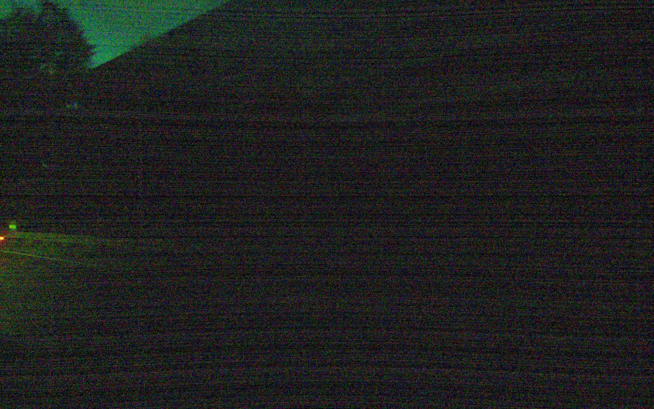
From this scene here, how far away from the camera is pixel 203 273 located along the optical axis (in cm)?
840

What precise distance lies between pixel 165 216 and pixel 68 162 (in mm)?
10891

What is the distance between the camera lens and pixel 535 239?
324 inches

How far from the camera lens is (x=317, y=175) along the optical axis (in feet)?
64.5

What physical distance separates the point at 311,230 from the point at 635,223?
8622mm

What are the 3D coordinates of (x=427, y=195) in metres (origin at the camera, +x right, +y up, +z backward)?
(3.37, 0.49, -11.25)

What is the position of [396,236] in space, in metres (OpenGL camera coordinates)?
(2.01, -0.72, -9.74)

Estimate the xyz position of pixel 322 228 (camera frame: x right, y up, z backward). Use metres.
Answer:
(-0.18, -0.59, -11.56)

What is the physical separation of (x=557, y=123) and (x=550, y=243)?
378 inches

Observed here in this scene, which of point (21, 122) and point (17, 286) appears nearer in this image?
point (17, 286)

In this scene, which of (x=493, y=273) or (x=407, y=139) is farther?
(x=407, y=139)

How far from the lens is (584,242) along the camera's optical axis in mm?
7518

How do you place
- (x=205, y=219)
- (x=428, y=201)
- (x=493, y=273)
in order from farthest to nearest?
(x=205, y=219) > (x=428, y=201) > (x=493, y=273)

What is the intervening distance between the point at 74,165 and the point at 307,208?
2199 cm

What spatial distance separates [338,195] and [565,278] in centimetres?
887

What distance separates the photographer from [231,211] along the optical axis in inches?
567

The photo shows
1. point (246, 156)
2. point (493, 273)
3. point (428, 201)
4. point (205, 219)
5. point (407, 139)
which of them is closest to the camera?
point (493, 273)

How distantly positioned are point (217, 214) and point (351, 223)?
744cm

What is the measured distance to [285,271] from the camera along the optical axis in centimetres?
766

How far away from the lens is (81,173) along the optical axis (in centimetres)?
2162

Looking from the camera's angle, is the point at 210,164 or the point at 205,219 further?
the point at 210,164

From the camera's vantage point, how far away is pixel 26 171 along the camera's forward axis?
24271 mm

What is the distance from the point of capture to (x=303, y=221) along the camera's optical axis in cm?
1209
